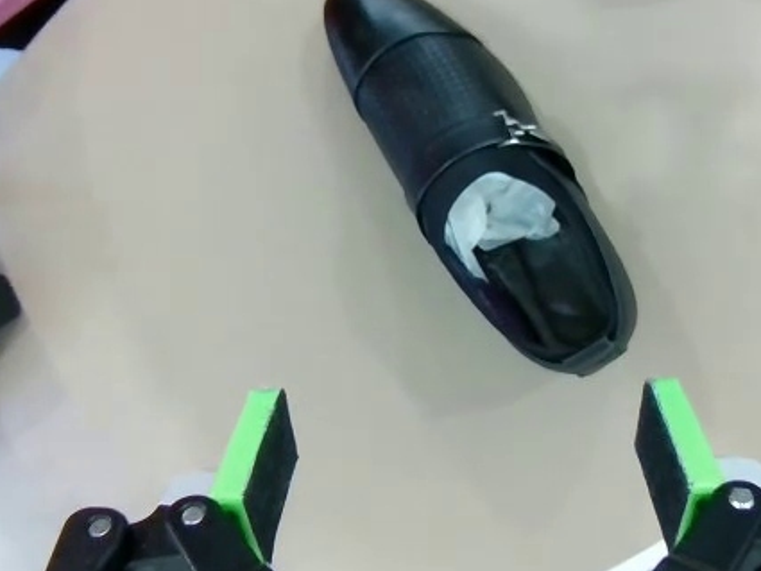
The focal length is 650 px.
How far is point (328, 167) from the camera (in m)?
0.420
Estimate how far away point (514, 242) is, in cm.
36.1
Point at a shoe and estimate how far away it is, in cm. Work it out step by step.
Position in the image: (450, 119)
Edges: (411, 206), (545, 135)
Apparent size = √((545 − 411)² + (206 − 135)²) = 152 px
Real size ≈ 7.6 cm
Distance = focal length × real size / apparent size = 650 × 7.6 / 152 = 32.5 cm
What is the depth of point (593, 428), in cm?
39.0
